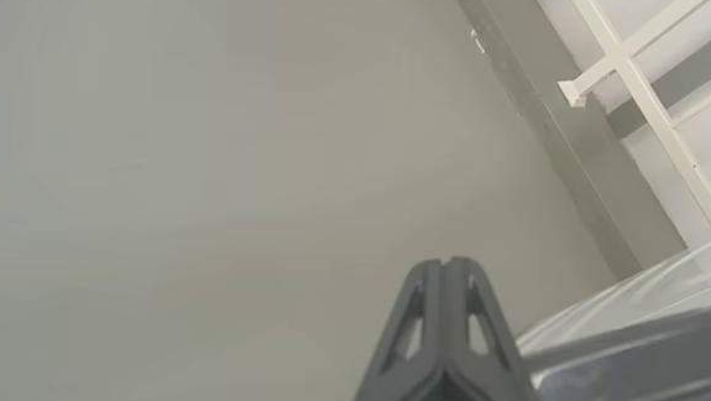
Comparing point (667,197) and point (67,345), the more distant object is point (667,197).
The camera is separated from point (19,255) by 25.2 inches.
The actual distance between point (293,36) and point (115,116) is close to 12.4 inches.
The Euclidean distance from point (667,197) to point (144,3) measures 38.2 inches.
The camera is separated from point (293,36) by 37.7 inches.
